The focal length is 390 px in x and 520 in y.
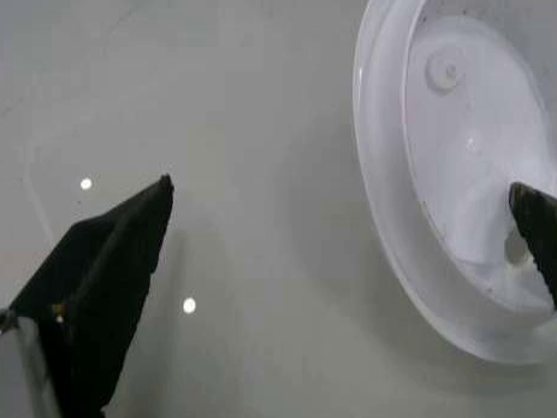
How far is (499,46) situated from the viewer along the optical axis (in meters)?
0.135

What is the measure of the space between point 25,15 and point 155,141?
12.9 cm

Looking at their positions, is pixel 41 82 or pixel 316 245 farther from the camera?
pixel 41 82

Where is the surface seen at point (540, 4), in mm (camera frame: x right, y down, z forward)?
(90, -52, 127)

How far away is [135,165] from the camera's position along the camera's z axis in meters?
0.150

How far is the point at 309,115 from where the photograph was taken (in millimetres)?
170

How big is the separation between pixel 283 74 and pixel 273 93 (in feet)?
0.047

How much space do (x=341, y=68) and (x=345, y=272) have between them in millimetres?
100

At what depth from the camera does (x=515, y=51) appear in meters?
0.135

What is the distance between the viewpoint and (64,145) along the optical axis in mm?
156

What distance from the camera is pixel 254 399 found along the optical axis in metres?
0.100

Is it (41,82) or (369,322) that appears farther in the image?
(41,82)

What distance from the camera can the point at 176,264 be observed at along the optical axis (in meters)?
0.124

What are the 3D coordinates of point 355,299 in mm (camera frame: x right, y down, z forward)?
(23, 20, 116)

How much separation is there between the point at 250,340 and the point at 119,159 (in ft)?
0.262

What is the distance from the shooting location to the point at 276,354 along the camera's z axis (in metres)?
0.106

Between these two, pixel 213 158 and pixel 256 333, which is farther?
pixel 213 158
